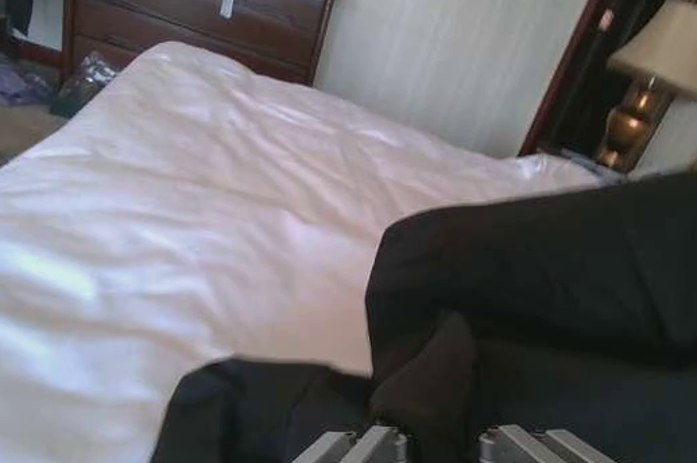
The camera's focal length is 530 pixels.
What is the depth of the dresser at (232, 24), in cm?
242.6
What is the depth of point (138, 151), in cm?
69.1
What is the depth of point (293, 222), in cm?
65.5
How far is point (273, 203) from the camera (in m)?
0.69
